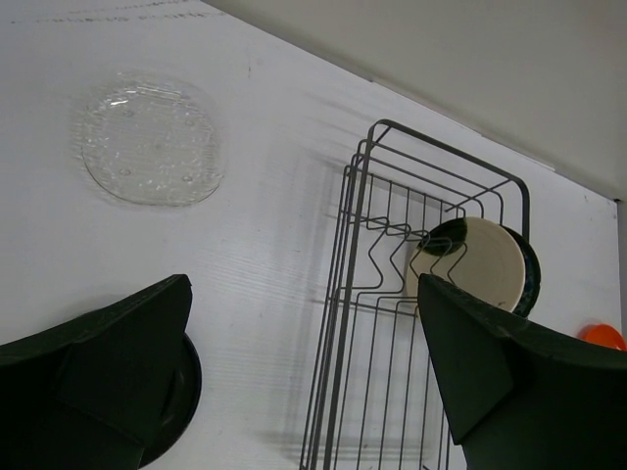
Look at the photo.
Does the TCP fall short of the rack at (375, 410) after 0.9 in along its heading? yes
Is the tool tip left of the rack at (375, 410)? yes
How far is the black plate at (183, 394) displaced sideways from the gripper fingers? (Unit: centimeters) left: 12.6 cm
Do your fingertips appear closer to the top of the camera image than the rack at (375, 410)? yes
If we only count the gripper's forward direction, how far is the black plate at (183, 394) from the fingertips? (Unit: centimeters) 3.9 cm
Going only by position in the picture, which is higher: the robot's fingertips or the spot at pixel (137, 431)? the robot's fingertips
